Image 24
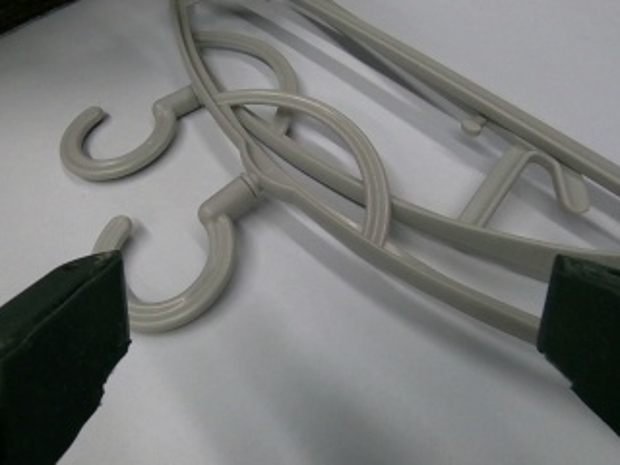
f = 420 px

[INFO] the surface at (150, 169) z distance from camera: 216 millimeters
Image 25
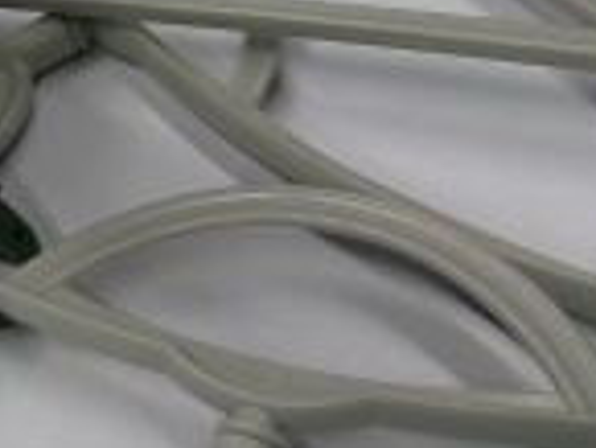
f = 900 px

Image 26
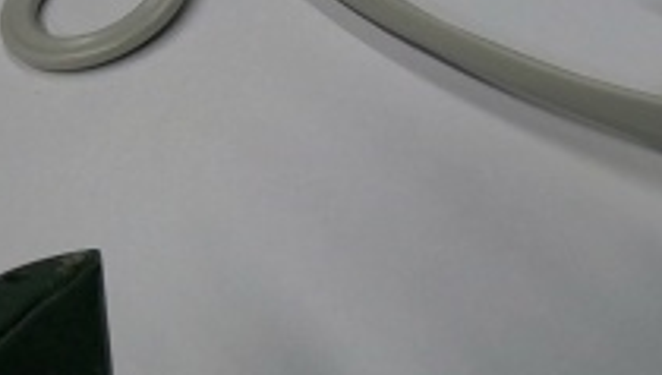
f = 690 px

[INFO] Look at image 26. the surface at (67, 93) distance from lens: 214 millimeters
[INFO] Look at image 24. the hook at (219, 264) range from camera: 179 millimeters
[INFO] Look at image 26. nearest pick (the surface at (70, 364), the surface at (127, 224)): the surface at (70, 364)
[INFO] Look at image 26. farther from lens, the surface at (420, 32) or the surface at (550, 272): the surface at (420, 32)
